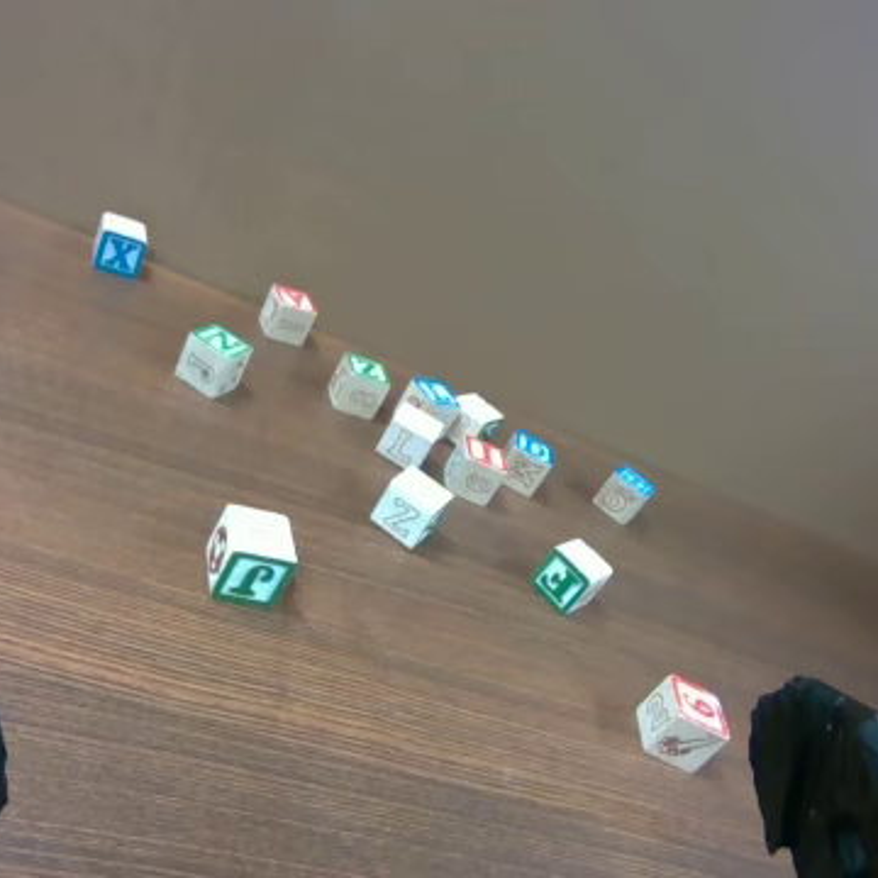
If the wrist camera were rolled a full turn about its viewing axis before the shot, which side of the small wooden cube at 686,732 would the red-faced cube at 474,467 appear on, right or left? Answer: Left.
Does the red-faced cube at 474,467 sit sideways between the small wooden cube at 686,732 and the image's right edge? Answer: No.
